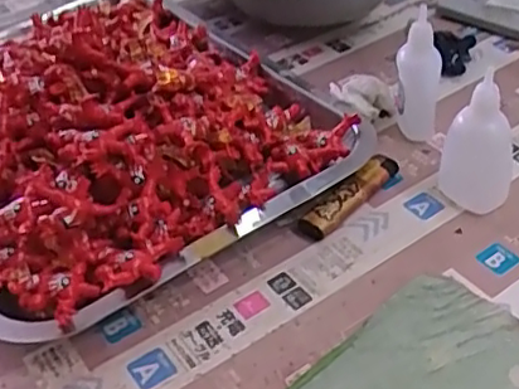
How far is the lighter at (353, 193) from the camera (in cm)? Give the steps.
Opposite edges: (304, 235), (390, 157)
True size ~ 7.2 cm
Apparent size = sqrt((390 - 304)**2 + (235 - 157)**2) = 116 px
Focal length ~ 730 px
Distance = focal length * true size / apparent size = 730 * 7.2 / 116 = 45.3 cm
